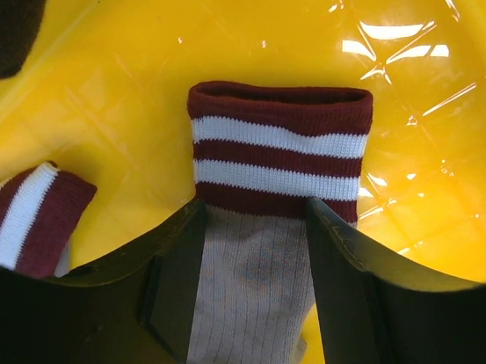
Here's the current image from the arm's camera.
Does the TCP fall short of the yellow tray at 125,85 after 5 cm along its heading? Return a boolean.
false
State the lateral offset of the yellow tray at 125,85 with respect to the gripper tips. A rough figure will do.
left: 5 cm
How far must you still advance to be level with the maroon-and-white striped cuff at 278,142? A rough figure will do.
1 cm
